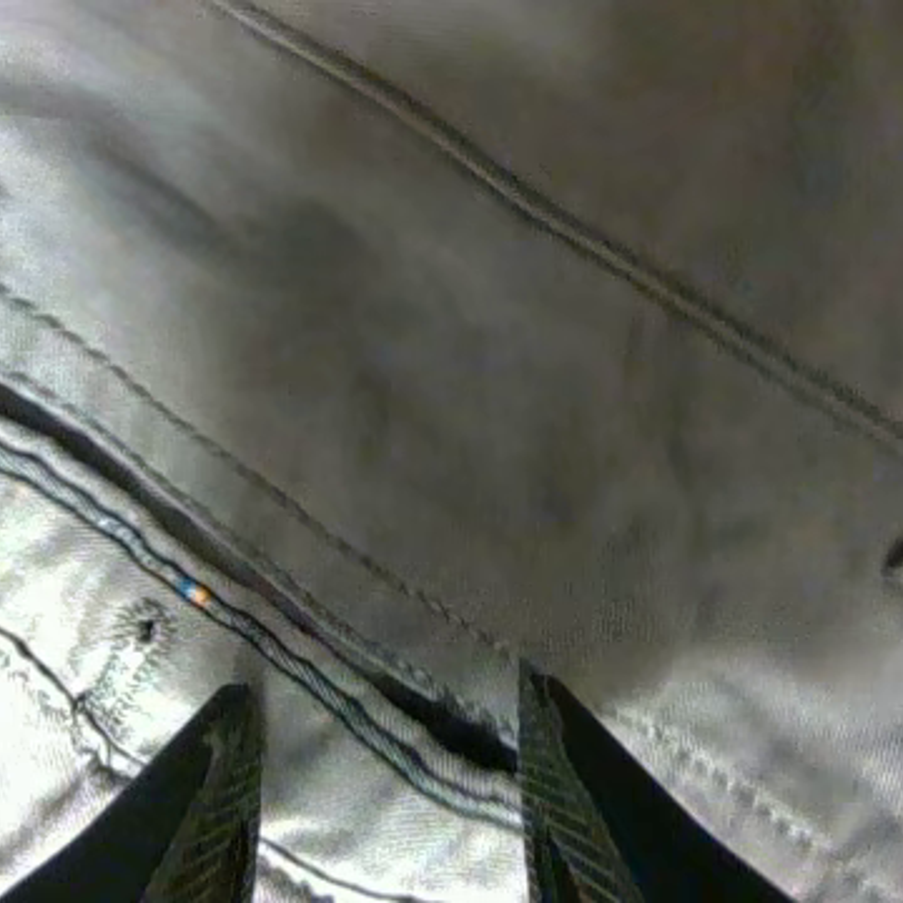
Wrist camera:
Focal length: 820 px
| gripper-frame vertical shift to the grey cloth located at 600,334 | 3.9 centimetres up. |
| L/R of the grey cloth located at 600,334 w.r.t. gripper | Right. |
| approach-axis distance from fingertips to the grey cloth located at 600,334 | 3.7 centimetres. |
